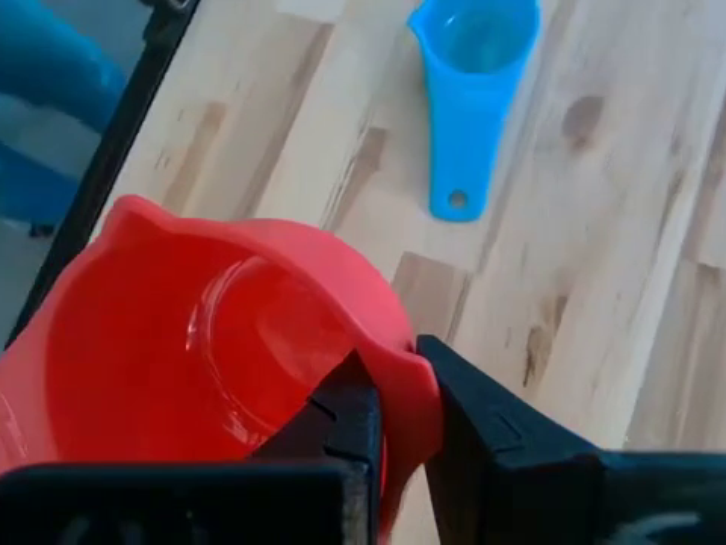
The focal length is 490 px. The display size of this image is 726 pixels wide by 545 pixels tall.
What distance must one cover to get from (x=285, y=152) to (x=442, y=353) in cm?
22.1

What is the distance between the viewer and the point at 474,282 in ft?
0.858

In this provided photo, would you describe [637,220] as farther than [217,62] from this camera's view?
No

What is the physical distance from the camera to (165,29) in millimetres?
312

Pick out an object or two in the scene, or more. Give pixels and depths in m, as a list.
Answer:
- red cup (215, 356): 0.137 m

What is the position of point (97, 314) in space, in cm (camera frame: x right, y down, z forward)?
(-6.3, 1.0, 11.5)

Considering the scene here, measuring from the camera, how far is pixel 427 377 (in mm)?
82

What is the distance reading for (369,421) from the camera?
0.067 meters

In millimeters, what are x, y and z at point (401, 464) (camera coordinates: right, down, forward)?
(7, 33, 84)

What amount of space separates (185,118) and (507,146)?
19.5 centimetres

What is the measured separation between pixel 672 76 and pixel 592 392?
17.8 cm

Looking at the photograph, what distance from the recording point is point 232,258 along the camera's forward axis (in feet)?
0.412

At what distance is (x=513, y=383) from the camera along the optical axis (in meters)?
0.249

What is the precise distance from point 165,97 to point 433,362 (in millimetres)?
287

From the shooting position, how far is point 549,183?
0.266 m

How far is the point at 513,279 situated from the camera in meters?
0.259

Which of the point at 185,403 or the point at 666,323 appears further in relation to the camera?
the point at 666,323

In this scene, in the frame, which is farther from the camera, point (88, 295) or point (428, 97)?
point (428, 97)
